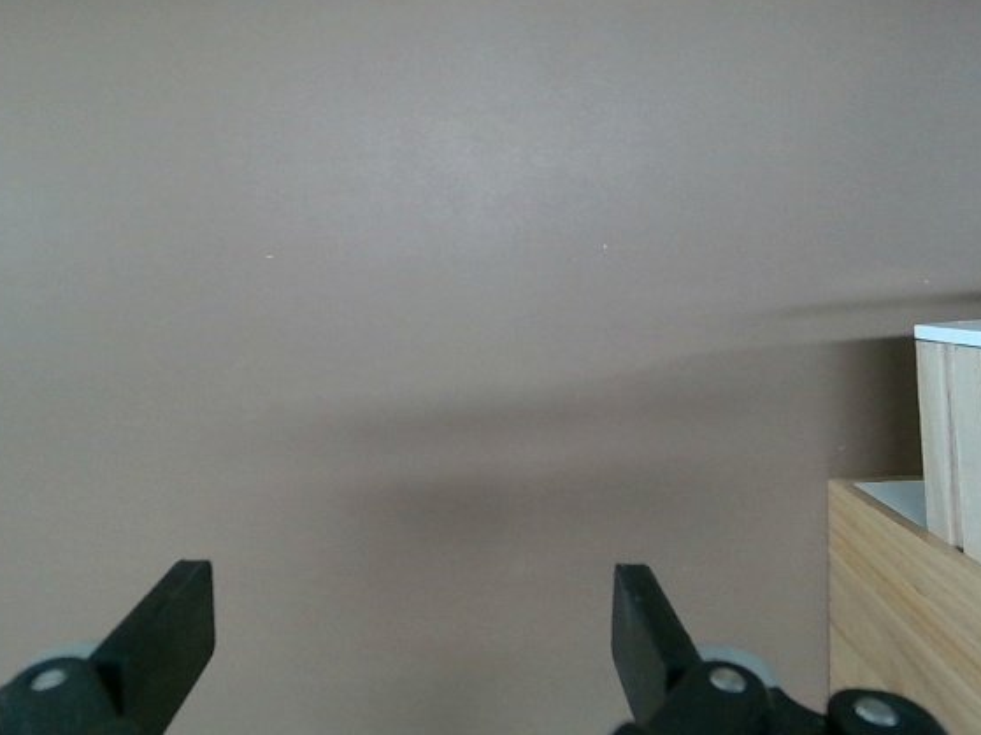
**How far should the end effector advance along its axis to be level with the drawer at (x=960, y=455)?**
26.0 centimeters forward.

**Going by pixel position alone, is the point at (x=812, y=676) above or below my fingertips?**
The point at (x=812, y=676) appears below the fingertips in the image.

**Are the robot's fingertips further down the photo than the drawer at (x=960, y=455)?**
Yes.

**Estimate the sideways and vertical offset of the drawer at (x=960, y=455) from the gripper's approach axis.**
It's 32.8 centimeters right and 4.5 centimeters down.

